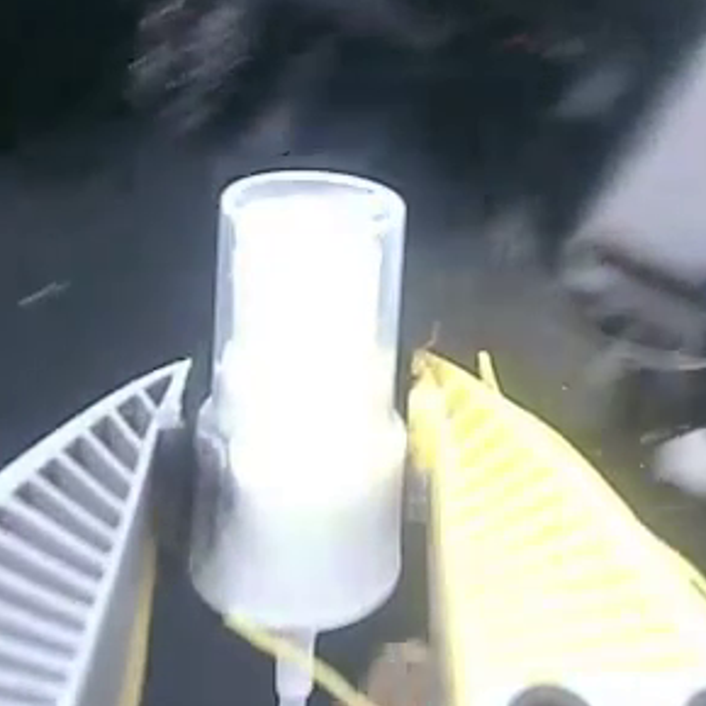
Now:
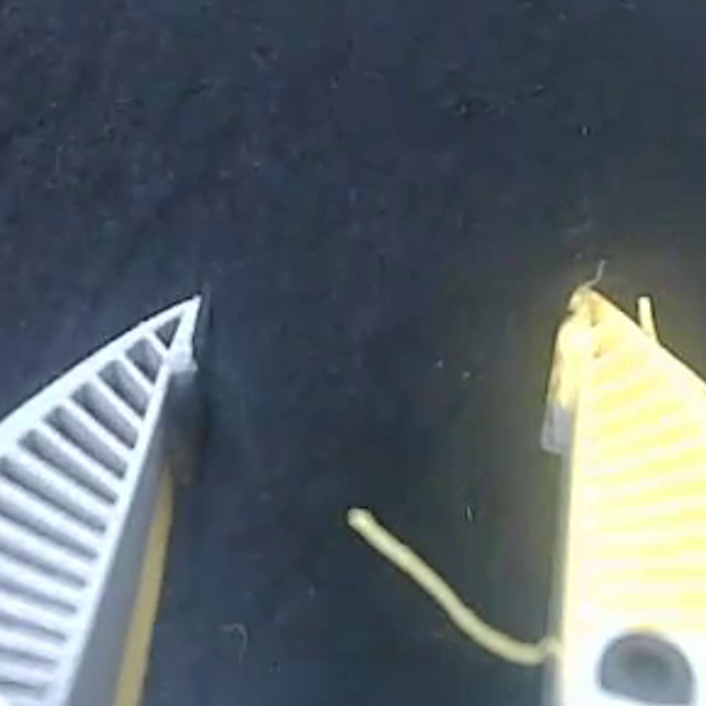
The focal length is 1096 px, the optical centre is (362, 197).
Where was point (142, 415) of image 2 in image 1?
on the gripper
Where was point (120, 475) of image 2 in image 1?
on the gripper
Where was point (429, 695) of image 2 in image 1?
out of view
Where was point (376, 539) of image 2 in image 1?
out of view
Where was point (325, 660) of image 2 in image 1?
out of view
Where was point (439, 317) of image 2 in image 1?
out of view
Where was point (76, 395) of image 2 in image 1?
on the gripper
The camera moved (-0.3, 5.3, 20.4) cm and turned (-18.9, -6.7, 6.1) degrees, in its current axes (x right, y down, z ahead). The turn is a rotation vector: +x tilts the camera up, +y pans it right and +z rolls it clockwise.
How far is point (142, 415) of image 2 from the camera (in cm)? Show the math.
Match in image 1: it moves with the camera, so can't triangulate
Depth: about 11.4 cm
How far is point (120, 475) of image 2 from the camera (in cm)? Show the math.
Match in image 1: it moves with the camera, so can't triangulate
Depth: about 10.4 cm
